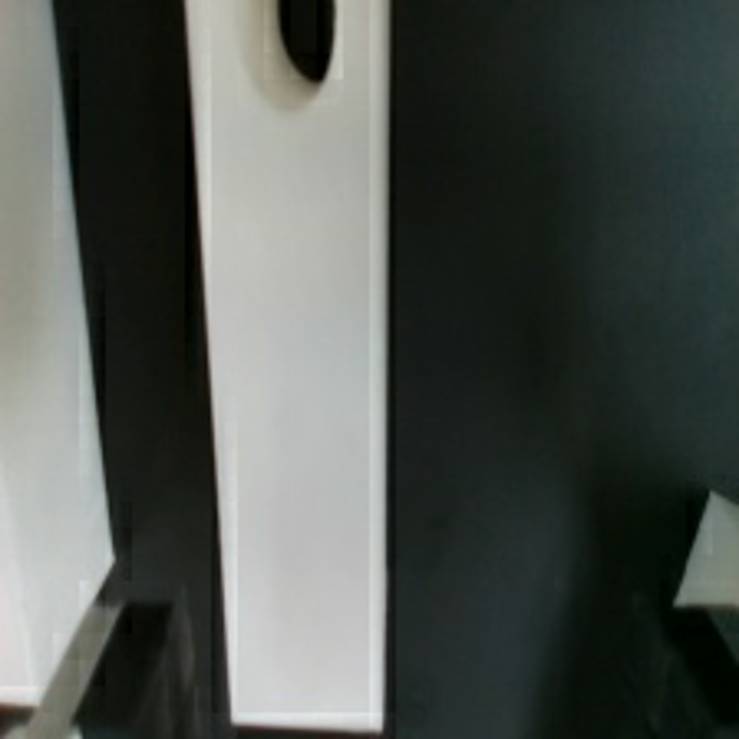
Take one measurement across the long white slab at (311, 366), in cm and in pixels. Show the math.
Physical size ≈ 3.1 cm
Endpoints: (209, 366), (384, 366)
Size in the image = 384 - 209 = 175 px
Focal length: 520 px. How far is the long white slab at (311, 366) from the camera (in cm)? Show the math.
Depth = focal length × physical size / size in the image = 520 × 3.1 / 175 = 9.2 cm
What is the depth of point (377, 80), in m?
0.081
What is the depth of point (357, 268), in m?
0.086
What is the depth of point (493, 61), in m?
0.107
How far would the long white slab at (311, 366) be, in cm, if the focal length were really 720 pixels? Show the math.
Depth = focal length × physical size / size in the image = 720 × 3.1 / 175 = 12.8 cm
